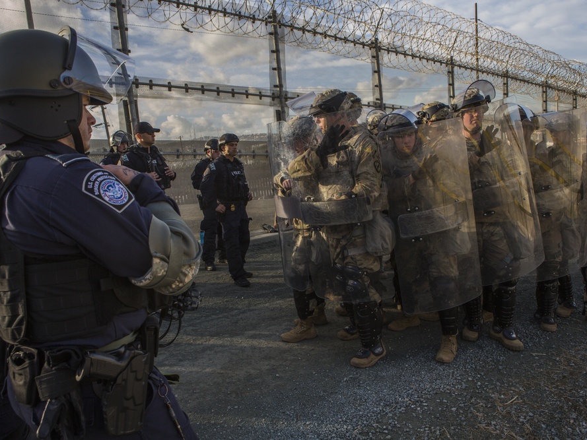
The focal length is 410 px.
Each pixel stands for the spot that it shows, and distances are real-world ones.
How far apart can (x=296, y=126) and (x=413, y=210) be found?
1.08 metres

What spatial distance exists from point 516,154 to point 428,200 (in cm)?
86

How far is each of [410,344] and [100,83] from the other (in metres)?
2.93

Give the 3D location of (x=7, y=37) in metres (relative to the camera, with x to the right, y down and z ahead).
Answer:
(-0.92, -0.59, 1.34)

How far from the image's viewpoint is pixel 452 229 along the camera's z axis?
2958 mm

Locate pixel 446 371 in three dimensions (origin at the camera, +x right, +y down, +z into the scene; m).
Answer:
(1.08, 1.07, 2.84)

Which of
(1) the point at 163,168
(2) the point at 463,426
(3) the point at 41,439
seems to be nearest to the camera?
(3) the point at 41,439

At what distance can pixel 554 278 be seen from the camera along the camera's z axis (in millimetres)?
3406

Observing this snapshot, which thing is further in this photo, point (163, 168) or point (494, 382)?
point (163, 168)

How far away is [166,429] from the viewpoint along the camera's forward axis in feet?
4.40

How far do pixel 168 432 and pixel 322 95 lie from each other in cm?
252

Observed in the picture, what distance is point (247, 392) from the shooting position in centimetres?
279

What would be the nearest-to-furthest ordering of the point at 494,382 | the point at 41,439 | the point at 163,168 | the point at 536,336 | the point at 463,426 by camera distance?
the point at 41,439 → the point at 463,426 → the point at 494,382 → the point at 536,336 → the point at 163,168

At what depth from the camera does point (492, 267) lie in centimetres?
324

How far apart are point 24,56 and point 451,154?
254cm

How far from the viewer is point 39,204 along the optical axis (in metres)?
1.13

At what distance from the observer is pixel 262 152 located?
7529 mm

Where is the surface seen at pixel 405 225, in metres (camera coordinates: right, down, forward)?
(0.82, 0.04, 2.95)

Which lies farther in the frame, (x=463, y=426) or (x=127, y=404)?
(x=463, y=426)

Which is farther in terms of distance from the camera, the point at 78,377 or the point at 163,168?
the point at 163,168

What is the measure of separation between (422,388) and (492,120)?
2052 mm

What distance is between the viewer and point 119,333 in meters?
1.30

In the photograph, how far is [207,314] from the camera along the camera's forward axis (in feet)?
14.6
